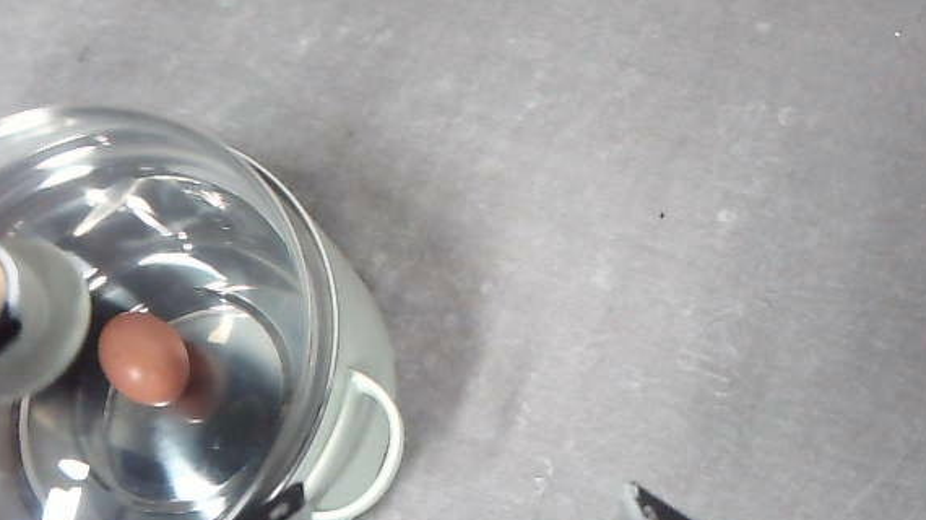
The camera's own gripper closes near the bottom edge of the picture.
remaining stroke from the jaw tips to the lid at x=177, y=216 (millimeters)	269
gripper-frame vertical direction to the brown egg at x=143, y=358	down
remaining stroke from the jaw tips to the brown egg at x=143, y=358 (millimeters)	244
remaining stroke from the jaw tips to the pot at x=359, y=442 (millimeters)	192
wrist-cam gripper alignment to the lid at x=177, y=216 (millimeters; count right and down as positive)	[-150, -4]
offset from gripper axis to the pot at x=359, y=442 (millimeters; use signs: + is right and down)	[-50, 89]
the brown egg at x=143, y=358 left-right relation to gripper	left
